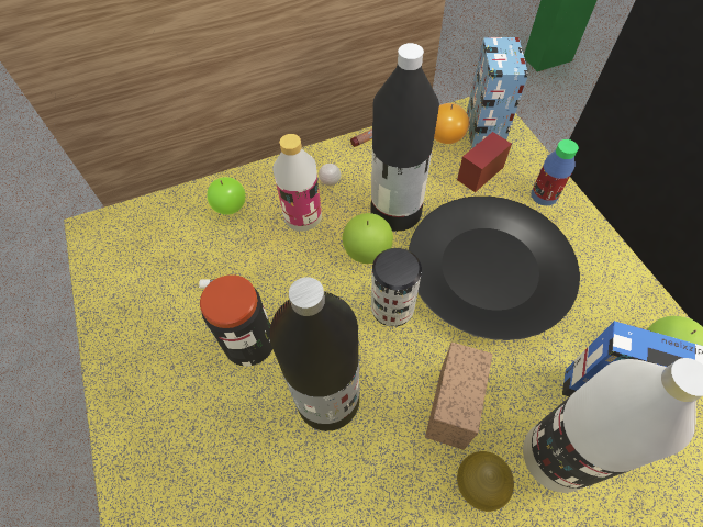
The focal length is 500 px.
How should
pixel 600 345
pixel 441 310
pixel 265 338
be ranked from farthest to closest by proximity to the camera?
pixel 441 310
pixel 265 338
pixel 600 345

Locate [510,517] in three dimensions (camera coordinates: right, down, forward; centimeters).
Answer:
(19.4, 31.2, 60.8)

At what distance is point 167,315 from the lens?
763 millimetres

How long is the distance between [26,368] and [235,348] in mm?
1362

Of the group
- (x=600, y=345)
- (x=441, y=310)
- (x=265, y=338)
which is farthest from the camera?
(x=441, y=310)

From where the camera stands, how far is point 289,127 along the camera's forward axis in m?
1.23

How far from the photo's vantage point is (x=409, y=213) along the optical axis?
80.0 centimetres

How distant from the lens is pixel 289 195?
764 mm

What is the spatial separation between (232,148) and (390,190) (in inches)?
23.88

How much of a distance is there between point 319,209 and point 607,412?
1.729 feet

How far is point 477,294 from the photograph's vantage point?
2.514 feet

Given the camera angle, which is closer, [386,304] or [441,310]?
[386,304]

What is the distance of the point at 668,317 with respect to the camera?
682mm

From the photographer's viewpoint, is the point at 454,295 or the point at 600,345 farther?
the point at 454,295

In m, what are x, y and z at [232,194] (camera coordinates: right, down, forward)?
(-0.197, -0.113, 0.820)

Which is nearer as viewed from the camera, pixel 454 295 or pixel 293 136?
pixel 293 136

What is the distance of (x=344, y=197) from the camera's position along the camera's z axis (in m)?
0.88

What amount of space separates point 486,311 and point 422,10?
731 millimetres

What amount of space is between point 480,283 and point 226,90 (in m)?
0.69

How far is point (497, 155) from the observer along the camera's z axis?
0.84 m

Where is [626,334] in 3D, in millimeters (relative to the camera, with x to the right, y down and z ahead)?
(309, 80, 558)

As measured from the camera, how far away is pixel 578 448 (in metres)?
0.50

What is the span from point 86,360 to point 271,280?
29.3 cm
